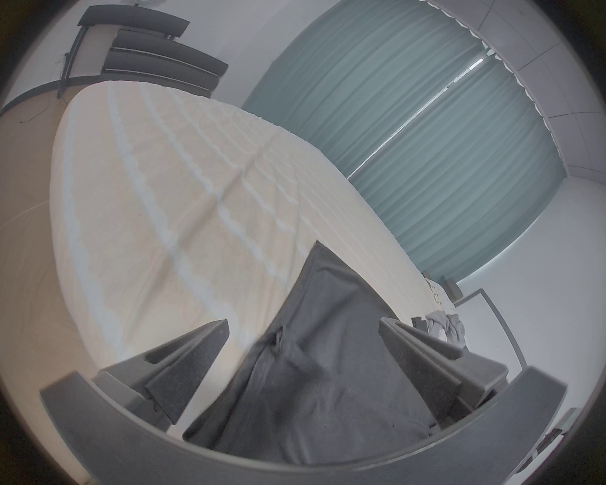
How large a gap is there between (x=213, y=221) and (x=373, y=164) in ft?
5.465

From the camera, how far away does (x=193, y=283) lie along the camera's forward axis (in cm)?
11.6

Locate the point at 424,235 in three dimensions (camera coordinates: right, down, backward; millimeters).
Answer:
(1268, -73, -1450)

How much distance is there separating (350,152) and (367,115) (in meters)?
0.424

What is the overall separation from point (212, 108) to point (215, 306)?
0.491 m

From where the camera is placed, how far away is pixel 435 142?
111.0 cm

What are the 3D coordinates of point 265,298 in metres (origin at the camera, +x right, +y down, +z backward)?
(-0.036, 0.055, -0.155)

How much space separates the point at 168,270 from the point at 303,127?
195.3 cm

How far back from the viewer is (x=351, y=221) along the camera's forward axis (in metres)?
0.528

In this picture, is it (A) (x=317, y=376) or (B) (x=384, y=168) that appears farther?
(B) (x=384, y=168)

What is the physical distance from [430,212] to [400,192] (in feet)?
1.221

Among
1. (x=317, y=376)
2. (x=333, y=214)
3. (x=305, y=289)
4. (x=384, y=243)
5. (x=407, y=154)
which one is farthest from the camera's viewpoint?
(x=407, y=154)

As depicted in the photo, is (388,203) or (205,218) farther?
(388,203)

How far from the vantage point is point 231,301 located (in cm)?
13.0

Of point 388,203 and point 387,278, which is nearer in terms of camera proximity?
point 387,278

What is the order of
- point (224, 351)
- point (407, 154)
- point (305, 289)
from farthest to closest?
point (407, 154) → point (305, 289) → point (224, 351)

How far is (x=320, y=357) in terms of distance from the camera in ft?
0.474

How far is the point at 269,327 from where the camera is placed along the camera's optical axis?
135 mm

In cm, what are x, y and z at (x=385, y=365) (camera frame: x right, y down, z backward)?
(12.5, 18.5, -19.4)

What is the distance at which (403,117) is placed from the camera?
1.162 metres

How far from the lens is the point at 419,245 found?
1.500m

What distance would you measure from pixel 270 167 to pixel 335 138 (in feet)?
4.957

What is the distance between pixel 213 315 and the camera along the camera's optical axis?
4.43 inches
